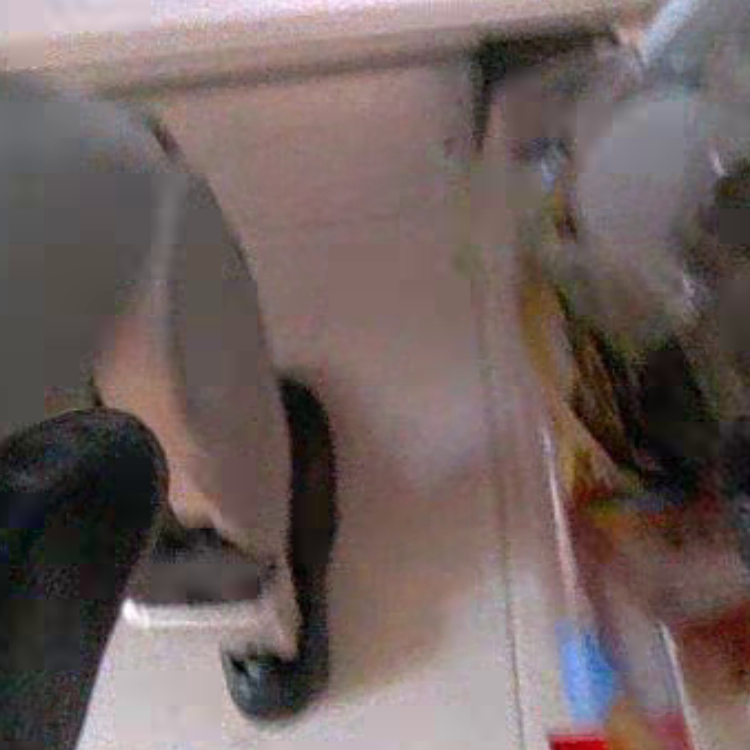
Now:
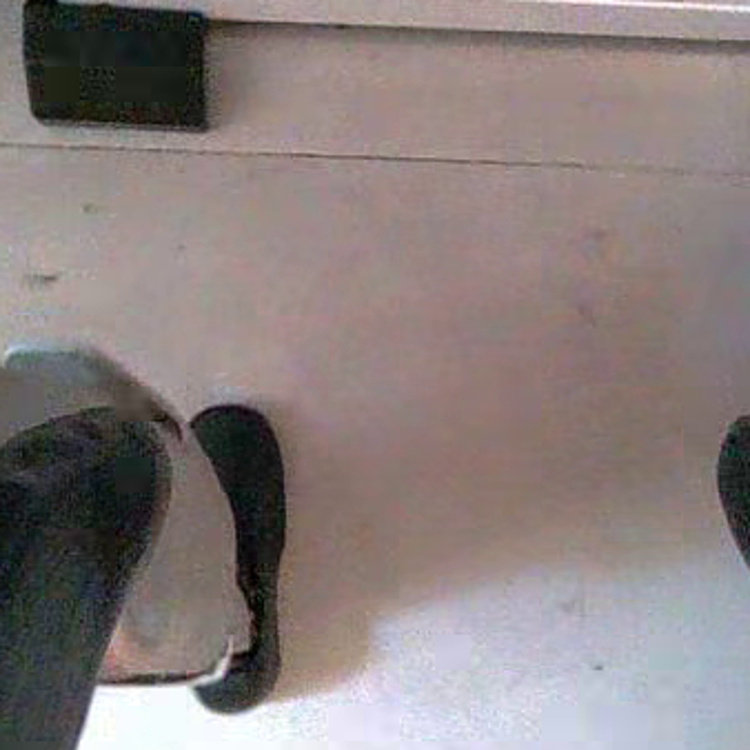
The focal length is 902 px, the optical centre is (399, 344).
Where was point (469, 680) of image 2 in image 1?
out of view
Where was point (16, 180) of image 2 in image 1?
out of view
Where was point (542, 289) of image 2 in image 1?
hidden
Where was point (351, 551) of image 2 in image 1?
out of view
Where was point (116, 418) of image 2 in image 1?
on the gripper
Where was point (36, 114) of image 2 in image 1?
out of view
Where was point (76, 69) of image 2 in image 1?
out of view
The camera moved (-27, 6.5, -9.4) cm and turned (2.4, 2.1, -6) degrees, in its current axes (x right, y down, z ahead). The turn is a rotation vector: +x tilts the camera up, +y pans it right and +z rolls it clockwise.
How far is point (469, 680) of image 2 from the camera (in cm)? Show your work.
Same point in image 1: out of view, so can't triangulate
Estimated depth ≈ 59.3 cm
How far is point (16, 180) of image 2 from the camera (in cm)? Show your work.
Same point in image 1: out of view, so can't triangulate
Estimated depth ≈ 57.1 cm
